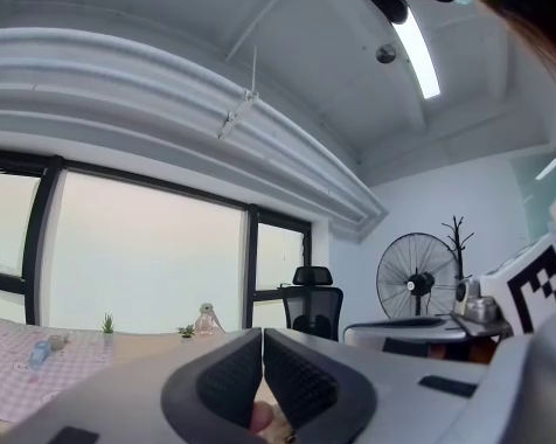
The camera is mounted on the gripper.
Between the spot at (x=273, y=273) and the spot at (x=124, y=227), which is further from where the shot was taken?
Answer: The spot at (x=273, y=273).
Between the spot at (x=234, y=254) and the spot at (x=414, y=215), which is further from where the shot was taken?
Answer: The spot at (x=414, y=215).
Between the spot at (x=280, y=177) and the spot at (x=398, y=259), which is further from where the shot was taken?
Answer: The spot at (x=280, y=177).
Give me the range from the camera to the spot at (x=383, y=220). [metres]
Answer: 2.61 m.
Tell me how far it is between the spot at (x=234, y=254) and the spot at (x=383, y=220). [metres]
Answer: 2.34 m.
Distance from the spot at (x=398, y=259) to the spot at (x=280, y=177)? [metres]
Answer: 1.28 m.
